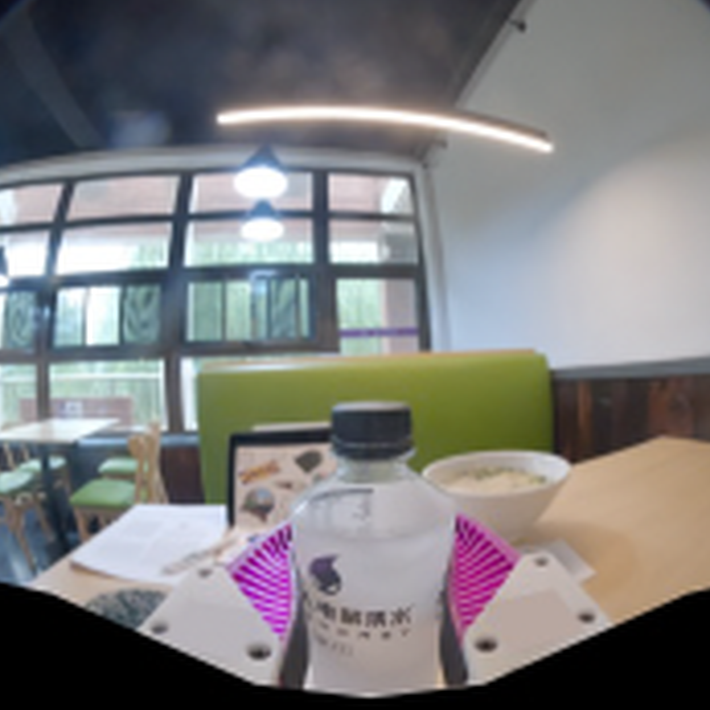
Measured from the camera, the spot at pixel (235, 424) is 1194 mm away.
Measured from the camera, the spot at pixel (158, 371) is 2635 mm away.
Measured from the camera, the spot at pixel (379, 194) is 3237 mm away.
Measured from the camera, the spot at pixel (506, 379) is 1263 mm away.
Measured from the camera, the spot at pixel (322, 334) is 3016 mm away.
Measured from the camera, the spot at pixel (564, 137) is 1208 mm away.
